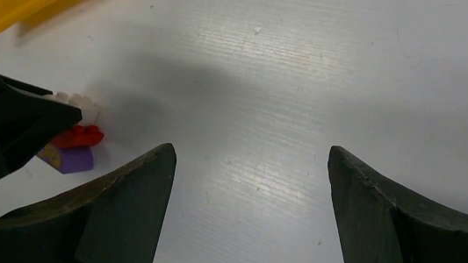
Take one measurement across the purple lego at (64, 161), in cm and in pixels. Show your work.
Physical size ≈ 2.1 cm
Opposite edges: (64, 173), (66, 149)
Size in the image = sqrt((66 - 64)^2 + (173 - 149)^2) = 24 px
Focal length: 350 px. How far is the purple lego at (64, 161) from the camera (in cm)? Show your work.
Distance = focal length * physical size / size in the image = 350 * 2.1 / 24 = 30.6 cm
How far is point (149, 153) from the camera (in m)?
0.129
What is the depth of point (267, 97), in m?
0.268
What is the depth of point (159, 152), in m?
0.131
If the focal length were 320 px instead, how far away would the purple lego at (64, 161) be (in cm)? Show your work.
Distance = focal length * physical size / size in the image = 320 * 2.1 / 24 = 28.0 cm
